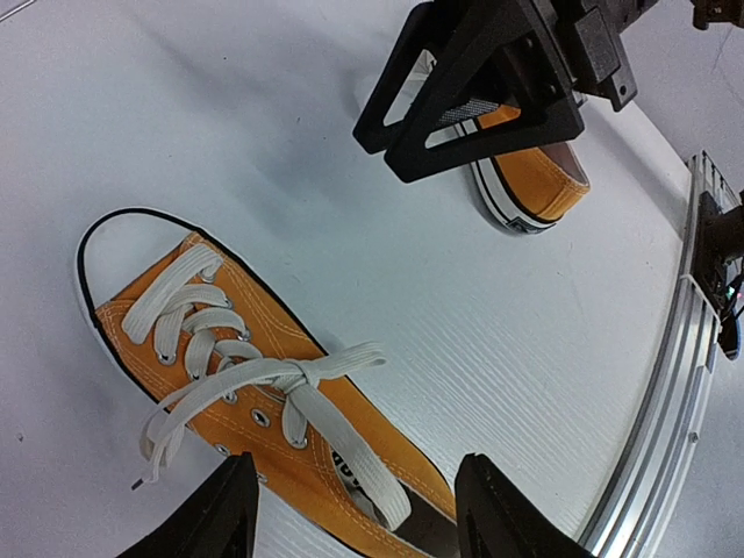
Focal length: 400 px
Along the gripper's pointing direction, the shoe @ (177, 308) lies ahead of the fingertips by 7.4 centimetres.
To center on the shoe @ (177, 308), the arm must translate left.
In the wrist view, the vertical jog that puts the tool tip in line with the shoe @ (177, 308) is 0.4 centimetres up.
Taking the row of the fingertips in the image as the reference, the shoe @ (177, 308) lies above it.
